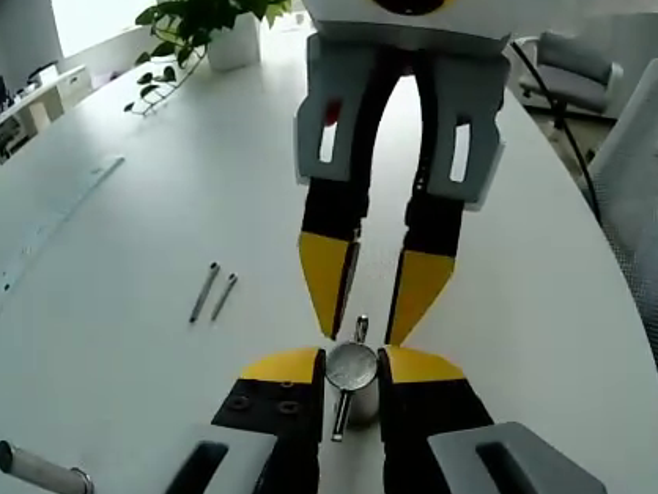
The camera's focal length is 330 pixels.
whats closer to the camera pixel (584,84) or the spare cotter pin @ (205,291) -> Should be the spare cotter pin @ (205,291).
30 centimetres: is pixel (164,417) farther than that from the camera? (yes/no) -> No.
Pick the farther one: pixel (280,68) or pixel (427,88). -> Pixel (280,68), I'd say.
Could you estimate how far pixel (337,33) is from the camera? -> I'd say 10.8 centimetres.
